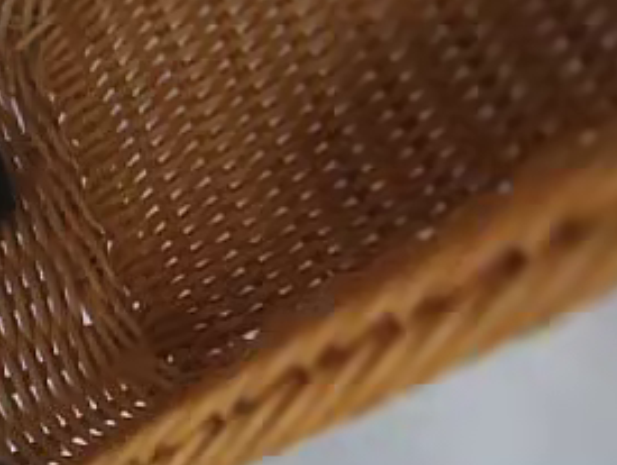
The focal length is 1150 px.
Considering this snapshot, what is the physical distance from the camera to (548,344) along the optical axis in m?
0.305

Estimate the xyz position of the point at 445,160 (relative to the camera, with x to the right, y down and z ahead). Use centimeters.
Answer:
(3.7, -1.9, 30.9)

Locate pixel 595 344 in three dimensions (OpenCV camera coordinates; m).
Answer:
(0.074, 0.029, 0.294)

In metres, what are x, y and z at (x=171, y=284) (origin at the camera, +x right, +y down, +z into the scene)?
(-0.045, 0.017, 0.379)

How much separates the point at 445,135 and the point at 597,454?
0.304ft

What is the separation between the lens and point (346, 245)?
0.334 m

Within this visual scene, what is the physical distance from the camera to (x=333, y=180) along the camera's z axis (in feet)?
1.106

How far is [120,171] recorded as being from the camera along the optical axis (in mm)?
389

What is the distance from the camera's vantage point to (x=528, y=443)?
0.309 meters

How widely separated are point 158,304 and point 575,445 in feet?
0.484

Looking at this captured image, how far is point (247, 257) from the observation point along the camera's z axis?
0.361 meters

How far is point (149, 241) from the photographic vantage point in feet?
1.256

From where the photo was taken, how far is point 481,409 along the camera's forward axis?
0.319 meters

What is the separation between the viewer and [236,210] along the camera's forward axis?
1.195 feet

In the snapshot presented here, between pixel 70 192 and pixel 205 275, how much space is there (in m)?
0.055
